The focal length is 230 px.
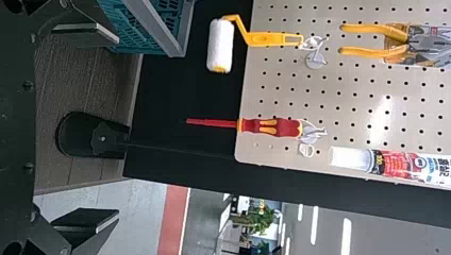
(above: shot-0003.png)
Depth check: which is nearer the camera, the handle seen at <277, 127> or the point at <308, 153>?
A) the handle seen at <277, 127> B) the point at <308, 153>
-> A
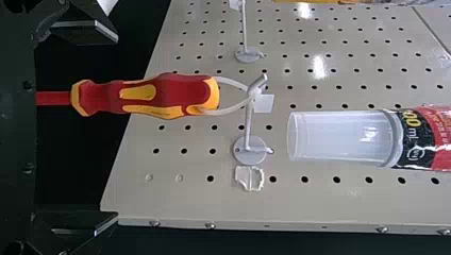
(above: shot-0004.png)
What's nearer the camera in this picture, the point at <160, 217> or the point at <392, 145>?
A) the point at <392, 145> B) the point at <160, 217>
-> A
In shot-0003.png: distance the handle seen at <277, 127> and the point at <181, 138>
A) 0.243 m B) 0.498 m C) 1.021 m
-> A
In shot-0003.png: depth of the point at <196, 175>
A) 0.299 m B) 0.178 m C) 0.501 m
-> C
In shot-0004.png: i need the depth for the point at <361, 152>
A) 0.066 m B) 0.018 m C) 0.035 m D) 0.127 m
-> D
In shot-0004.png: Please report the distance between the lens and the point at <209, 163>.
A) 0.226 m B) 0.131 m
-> A
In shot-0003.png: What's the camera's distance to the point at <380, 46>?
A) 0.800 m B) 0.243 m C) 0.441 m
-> C
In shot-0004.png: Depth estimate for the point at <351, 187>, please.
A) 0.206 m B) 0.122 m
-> A
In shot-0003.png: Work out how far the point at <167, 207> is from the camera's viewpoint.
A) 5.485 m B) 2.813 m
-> B
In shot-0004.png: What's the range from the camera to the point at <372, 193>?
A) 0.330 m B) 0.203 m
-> B
